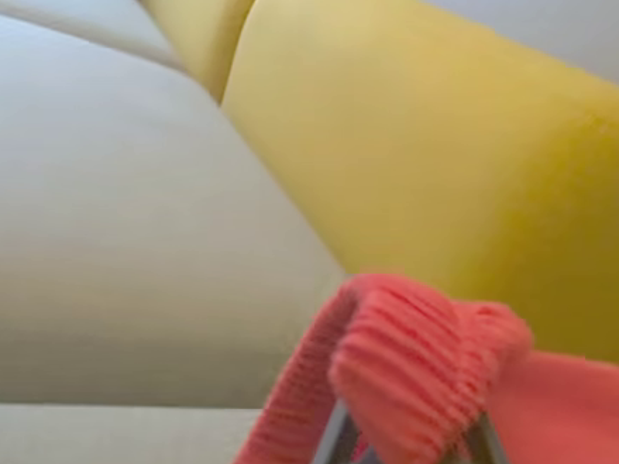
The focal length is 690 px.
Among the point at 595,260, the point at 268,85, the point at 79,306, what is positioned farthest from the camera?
the point at 268,85

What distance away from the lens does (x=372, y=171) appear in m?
0.97

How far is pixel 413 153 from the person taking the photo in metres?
0.89

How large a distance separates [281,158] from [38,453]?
90.6 centimetres

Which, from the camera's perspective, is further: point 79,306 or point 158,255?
point 158,255

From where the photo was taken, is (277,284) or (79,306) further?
(277,284)

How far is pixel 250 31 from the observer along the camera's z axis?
156.7 cm

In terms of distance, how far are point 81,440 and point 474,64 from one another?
65.1 centimetres

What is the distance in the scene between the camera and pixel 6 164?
2.639 ft

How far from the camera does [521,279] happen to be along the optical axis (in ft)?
2.32

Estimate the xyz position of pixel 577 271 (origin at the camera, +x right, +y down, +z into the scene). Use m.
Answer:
(0.289, 0.041, 0.712)

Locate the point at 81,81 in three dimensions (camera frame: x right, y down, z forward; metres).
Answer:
(-0.366, -0.242, 1.217)

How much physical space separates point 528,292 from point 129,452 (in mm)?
452

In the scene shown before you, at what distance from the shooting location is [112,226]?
0.74 m

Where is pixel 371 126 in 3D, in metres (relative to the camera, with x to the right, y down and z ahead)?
(0.092, -0.150, 1.004)

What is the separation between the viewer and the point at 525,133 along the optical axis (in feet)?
2.39

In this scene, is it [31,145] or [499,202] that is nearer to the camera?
[499,202]

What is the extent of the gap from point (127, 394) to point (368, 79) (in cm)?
62.3

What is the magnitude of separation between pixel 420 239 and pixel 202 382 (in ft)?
1.08

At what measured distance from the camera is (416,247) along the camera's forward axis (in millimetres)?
830

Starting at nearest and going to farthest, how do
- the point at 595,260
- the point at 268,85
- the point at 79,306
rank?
the point at 79,306 → the point at 595,260 → the point at 268,85

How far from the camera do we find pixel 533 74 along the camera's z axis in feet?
2.60

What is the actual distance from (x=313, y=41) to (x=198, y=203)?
0.50m
